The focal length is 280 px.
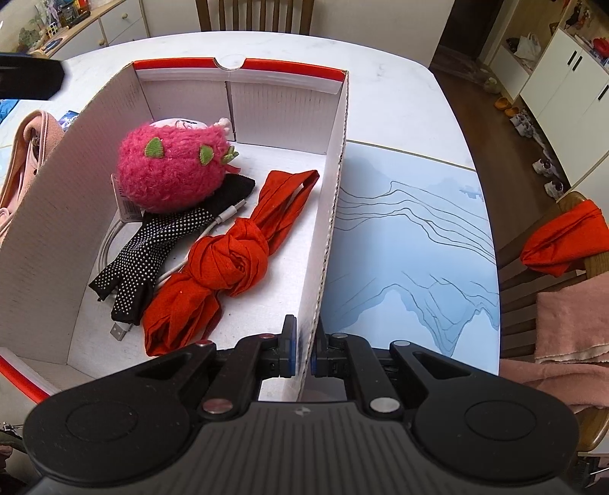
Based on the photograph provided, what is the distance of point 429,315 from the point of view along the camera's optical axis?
0.207 m

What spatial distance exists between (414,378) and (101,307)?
236 millimetres

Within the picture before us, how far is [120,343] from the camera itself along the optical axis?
183 millimetres

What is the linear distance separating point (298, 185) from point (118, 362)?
206 mm

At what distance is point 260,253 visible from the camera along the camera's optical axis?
0.629 feet

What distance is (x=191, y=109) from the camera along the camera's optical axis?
225 mm

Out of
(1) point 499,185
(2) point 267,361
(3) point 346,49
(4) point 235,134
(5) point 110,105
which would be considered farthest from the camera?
(1) point 499,185

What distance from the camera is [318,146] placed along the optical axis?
256mm

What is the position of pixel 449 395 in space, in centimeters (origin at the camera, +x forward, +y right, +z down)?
(5.9, 3.5, 3.2)

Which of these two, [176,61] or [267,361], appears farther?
[176,61]

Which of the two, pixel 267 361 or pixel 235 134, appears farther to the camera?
pixel 235 134

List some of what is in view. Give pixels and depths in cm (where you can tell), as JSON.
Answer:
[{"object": "fuzzy pink plush ball", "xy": [171, 168], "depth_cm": 16.7}, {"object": "knotted red cloth", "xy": [228, 259], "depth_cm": 18.4}, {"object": "white USB cable", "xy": [110, 240]}, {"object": "black dotted glove", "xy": [152, 251], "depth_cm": 18.8}, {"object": "blue printed mat", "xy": [419, 248], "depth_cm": 23.0}, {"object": "pink cloth", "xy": [34, 152]}]

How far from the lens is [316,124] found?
227 mm

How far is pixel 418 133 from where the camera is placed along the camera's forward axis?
0.293 meters

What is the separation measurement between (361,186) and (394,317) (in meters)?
0.127

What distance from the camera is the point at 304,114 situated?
8.63 inches

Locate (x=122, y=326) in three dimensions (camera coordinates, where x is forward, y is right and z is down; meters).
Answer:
(0.181, -0.144, 0.045)

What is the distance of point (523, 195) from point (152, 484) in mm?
1930
